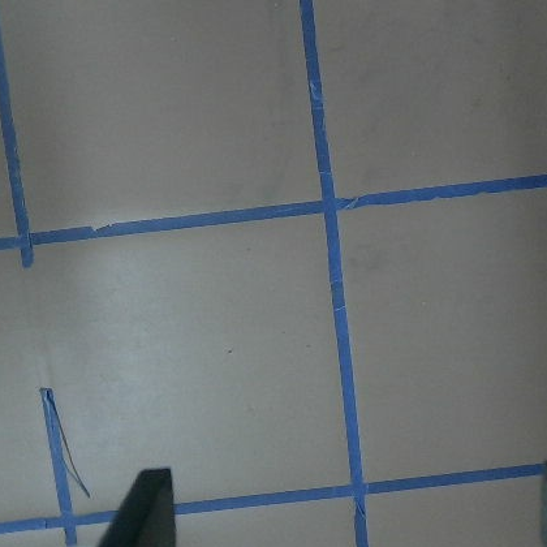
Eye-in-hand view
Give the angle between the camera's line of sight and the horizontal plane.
~82°.
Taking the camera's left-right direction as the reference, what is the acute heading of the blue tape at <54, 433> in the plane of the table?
~83°.
